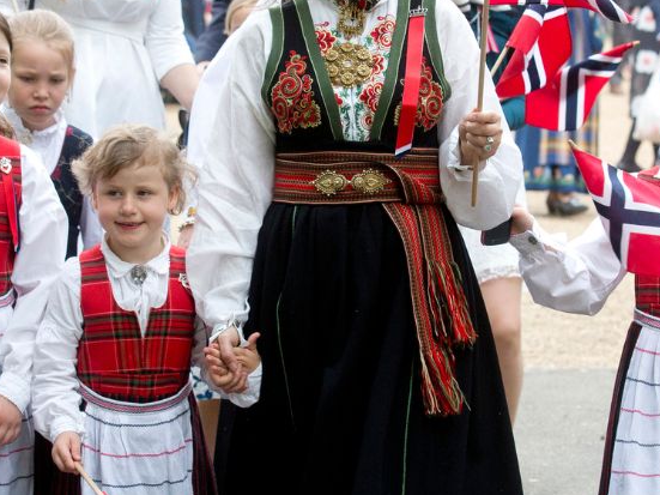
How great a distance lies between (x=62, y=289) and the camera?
485 cm

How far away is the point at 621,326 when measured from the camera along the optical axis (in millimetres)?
10758

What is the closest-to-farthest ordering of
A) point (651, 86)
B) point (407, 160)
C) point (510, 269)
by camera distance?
point (407, 160) < point (510, 269) < point (651, 86)

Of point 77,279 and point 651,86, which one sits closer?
point 77,279

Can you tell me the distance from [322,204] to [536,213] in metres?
9.39

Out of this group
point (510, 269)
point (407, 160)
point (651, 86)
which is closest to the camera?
point (407, 160)

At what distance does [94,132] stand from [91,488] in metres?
1.90

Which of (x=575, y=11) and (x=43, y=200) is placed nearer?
(x=43, y=200)

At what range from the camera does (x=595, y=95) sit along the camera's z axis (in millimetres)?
5200

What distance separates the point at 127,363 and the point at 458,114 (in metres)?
1.00

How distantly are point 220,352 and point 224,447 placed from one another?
18.0 inches

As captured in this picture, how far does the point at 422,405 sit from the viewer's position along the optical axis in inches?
180

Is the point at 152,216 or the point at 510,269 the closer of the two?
the point at 152,216

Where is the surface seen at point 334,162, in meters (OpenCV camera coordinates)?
(0.01, -0.20, 4.59)

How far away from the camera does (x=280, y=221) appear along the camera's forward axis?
4644mm

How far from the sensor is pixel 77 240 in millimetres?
5720

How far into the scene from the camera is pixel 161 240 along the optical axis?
4.94 m

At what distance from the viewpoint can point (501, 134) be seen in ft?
14.4

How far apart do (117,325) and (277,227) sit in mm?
490

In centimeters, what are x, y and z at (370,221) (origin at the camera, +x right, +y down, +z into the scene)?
(9, -6, 459)

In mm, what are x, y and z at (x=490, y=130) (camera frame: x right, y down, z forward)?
(350, -256, 4353)

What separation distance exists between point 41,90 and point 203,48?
1824 mm

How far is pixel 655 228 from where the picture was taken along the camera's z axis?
15.6ft
